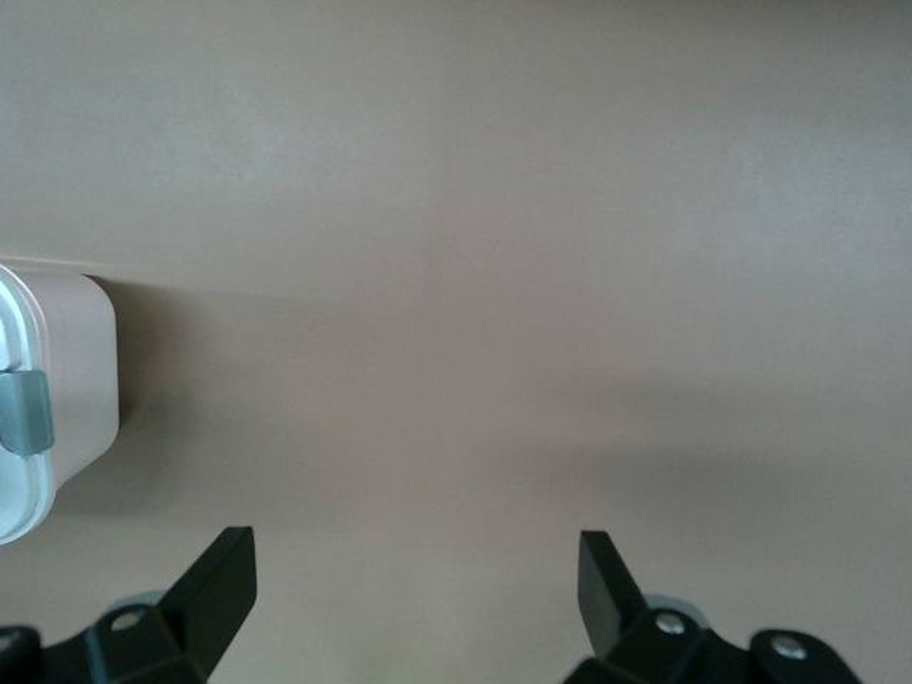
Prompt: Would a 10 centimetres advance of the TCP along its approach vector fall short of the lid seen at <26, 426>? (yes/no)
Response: Yes

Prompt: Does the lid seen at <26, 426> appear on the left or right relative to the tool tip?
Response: Left

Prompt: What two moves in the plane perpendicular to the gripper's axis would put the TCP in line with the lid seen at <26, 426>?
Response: 32.2 centimetres left, then 3.4 centimetres down

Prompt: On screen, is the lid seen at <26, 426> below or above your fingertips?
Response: Above

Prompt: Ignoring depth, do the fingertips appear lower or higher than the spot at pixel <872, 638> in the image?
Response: Higher

